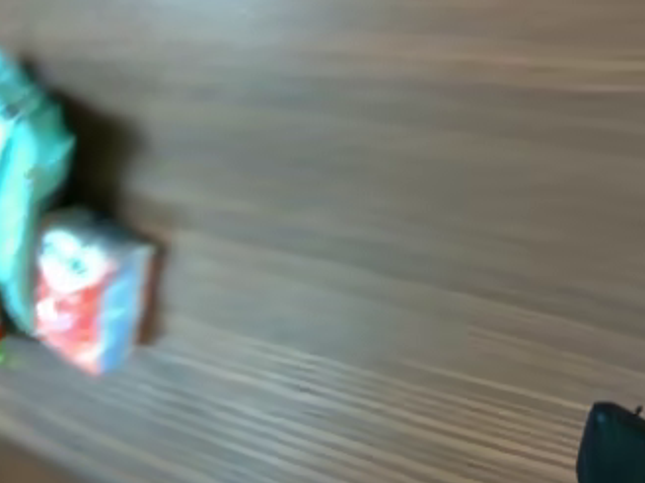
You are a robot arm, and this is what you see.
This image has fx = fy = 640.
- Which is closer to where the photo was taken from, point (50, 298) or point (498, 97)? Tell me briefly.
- That would be point (498, 97).
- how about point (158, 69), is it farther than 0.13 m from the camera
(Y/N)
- Y
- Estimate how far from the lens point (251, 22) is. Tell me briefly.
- Estimated at 0.254 m.
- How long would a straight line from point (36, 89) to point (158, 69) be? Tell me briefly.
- The distance is about 0.068 m.
